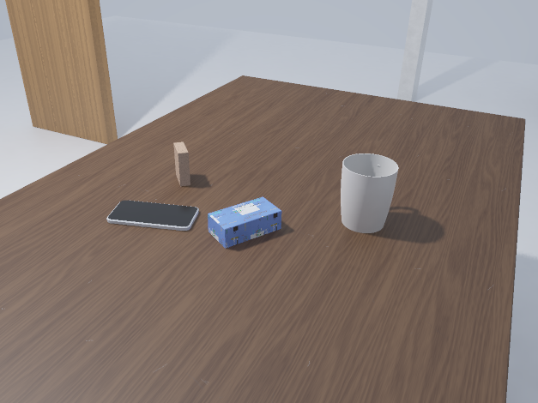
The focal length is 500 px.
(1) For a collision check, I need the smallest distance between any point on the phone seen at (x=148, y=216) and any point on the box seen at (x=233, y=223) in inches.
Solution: 1.3
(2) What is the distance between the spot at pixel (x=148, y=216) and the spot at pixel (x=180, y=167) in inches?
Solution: 5.4
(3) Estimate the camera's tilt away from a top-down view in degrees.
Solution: 60
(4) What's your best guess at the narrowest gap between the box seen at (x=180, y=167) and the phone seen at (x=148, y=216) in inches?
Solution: 3.2
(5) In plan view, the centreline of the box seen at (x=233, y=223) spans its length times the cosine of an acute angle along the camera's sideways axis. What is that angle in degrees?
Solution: 34
